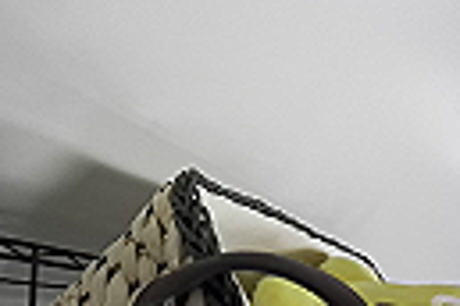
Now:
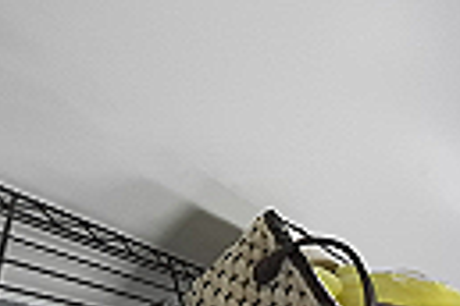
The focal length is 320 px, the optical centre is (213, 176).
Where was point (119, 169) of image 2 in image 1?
out of view
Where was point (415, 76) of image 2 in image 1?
out of view
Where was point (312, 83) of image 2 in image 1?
out of view
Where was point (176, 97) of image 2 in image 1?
out of view
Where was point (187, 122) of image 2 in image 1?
out of view
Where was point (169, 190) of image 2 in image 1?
[25, 130]
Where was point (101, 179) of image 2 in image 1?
out of view
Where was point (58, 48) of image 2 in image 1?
out of view
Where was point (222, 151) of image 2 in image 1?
[117, 58]
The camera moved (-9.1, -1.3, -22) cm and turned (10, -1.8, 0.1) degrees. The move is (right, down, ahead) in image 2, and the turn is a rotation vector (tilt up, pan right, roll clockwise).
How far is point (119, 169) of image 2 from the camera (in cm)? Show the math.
In image 1: out of view, so can't triangulate
Depth ≈ 46.1 cm
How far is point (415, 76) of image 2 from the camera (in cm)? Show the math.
In image 1: out of view, so can't triangulate
Depth ≈ 56.7 cm
